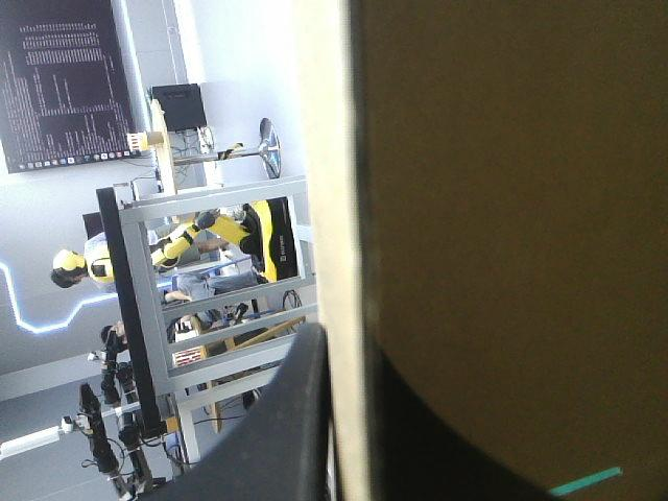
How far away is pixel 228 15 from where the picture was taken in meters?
3.05

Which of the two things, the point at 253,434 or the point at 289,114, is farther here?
the point at 289,114

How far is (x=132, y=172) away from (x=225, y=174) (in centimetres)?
91.7

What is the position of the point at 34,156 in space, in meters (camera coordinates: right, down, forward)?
(-2.189, -0.509, 3.869)

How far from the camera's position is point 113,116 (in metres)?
4.04

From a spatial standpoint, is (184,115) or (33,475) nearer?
(33,475)

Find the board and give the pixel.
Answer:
[501, 208]

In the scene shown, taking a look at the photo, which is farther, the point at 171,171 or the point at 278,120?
the point at 171,171

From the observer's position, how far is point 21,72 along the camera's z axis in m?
3.77

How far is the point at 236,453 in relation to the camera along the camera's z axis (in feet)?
0.23

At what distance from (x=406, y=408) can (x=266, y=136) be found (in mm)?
2862

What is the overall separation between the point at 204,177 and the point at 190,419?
2444mm

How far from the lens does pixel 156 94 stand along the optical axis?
155.33 inches

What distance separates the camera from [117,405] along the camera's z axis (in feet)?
5.37

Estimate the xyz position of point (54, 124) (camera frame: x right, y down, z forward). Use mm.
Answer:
(-2054, -747, 3892)

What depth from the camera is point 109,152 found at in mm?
4055

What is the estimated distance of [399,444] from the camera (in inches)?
2.76

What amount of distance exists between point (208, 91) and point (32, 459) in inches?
104.23
